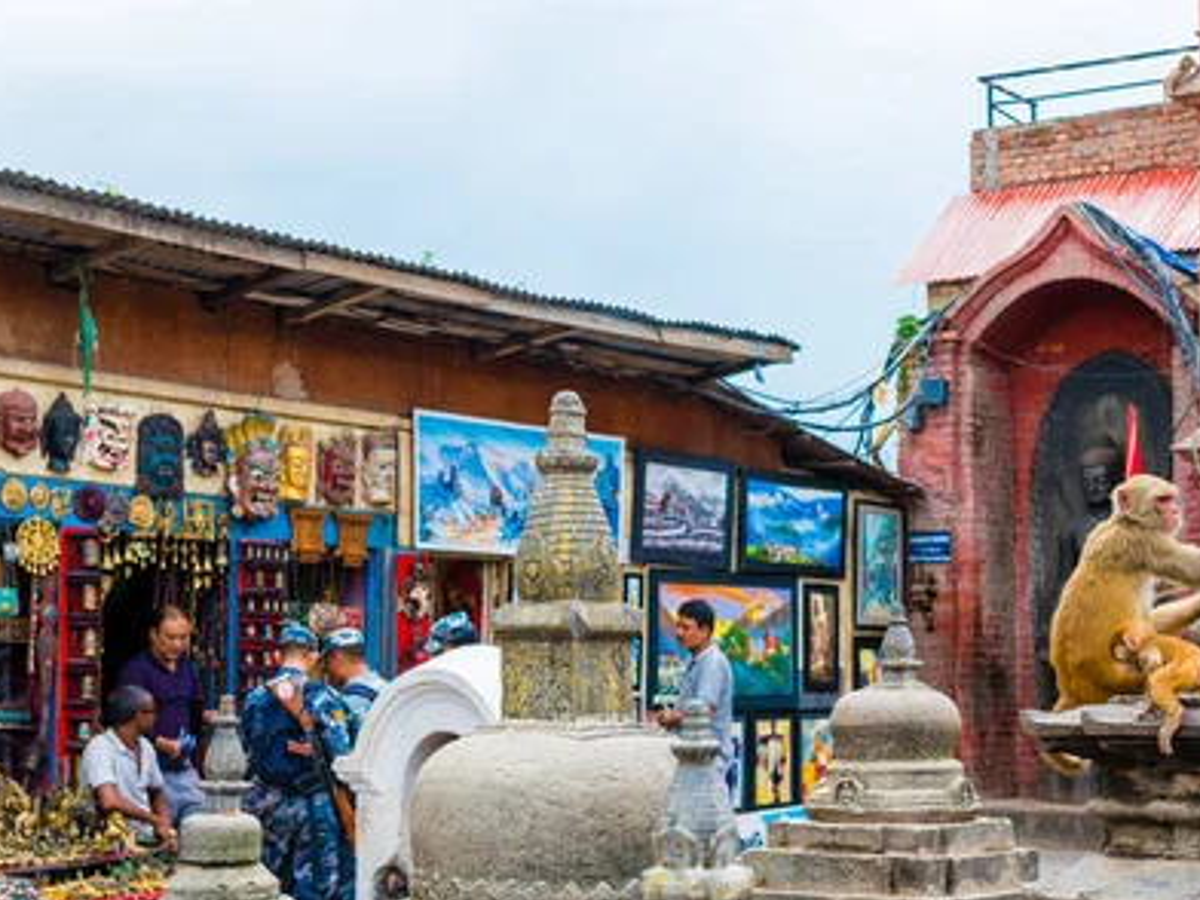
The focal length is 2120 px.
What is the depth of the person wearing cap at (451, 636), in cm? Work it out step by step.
Opposite edges: (423, 647), (477, 631)
True span ~ 32.6 cm
Span in pixels = sqrt((477 - 423)**2 + (647 - 631)**2) = 56 px
Distance from the camera = focal length * true span / span in pixels = 2120 * 32.6 / 56 = 1234.1 cm
